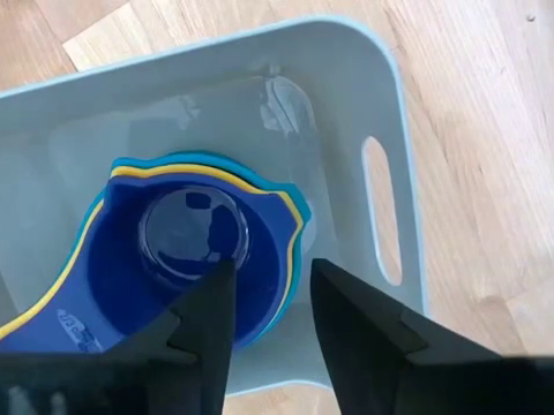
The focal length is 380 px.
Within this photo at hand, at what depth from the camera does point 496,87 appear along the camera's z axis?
0.647ft

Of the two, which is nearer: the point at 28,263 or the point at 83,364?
the point at 83,364

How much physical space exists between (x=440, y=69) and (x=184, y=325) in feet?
0.600

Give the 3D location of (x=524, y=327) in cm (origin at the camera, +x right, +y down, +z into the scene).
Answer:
(14.9, 7.3, 23.9)

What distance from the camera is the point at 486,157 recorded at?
0.206 metres

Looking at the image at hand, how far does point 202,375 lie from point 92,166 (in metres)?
0.157

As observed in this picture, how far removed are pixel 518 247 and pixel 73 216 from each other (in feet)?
0.802

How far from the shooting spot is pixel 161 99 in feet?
0.565

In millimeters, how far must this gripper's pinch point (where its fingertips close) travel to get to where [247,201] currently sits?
34

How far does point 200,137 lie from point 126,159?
0.058 metres

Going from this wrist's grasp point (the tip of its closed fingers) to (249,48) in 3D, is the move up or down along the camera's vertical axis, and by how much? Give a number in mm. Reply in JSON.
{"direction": "up", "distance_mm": 68}

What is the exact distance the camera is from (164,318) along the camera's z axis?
2.54 inches

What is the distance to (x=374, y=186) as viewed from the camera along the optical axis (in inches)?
7.94

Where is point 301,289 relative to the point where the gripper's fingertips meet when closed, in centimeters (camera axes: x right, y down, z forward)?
(1.3, 2.7, 9.9)

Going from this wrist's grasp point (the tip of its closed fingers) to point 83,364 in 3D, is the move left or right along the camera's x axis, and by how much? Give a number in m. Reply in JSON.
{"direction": "left", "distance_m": 0.018}

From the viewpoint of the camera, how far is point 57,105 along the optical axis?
0.411 ft

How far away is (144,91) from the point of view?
14.7 centimetres

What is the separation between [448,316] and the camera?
231mm

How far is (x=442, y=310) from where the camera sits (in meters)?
0.229

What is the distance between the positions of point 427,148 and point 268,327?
0.124 m

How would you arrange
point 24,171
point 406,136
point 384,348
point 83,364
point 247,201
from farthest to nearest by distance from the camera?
1. point 24,171
2. point 247,201
3. point 406,136
4. point 384,348
5. point 83,364

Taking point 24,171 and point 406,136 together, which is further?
point 24,171

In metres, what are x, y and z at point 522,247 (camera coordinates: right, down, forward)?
(0.138, 0.023, 0.224)

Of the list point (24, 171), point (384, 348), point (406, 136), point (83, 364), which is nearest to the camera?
point (83, 364)

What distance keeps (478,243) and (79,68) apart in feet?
0.750

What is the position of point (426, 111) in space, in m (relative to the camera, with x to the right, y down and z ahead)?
(0.075, -0.049, 0.196)

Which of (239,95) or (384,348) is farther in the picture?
(239,95)
